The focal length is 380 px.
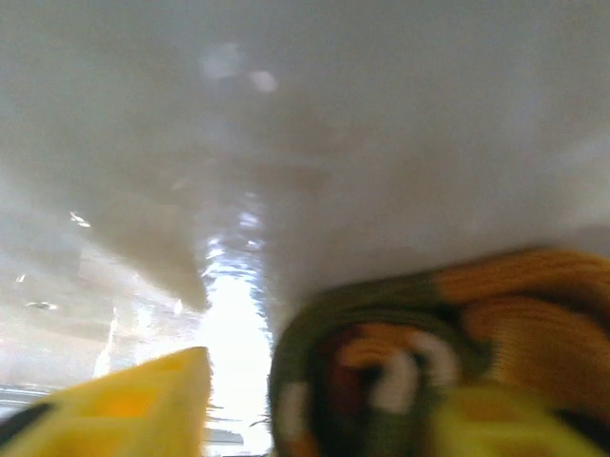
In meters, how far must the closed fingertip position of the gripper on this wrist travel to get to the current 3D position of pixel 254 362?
0.03

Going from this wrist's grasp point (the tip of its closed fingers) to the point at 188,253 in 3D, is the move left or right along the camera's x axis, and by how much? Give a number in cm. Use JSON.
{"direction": "left", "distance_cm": 1.8}

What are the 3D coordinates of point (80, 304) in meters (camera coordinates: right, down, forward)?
(-0.045, 0.015, 0.076)

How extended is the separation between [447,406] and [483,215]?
0.04 m

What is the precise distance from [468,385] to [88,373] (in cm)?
12.0

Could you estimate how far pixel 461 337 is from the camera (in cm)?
7.0

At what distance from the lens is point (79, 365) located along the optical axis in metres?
0.12

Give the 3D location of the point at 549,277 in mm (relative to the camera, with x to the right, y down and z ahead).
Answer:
(42, 8, 62)

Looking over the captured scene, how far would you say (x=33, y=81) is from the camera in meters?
0.03

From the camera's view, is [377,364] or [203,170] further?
[377,364]

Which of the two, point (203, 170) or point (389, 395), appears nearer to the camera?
point (203, 170)

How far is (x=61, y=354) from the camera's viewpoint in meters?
0.11

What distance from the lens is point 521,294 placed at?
0.07 metres

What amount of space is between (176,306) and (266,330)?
2.6 centimetres

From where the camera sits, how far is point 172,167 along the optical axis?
43mm

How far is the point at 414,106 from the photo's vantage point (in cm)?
3.7

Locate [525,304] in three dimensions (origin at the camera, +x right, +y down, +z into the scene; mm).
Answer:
(40, 13, 66)

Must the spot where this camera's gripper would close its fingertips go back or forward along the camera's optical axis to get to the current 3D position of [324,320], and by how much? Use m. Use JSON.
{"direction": "back", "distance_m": 0.020}

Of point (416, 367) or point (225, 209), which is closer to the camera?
point (225, 209)

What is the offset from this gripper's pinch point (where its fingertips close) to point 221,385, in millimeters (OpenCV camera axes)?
(-33, 29, 60)

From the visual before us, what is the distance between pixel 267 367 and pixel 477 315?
7.9 cm

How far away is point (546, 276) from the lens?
0.203 ft

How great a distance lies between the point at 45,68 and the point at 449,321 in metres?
0.07

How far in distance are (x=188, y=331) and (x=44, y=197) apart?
5.5cm

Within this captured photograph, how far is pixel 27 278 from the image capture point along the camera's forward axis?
0.07 m
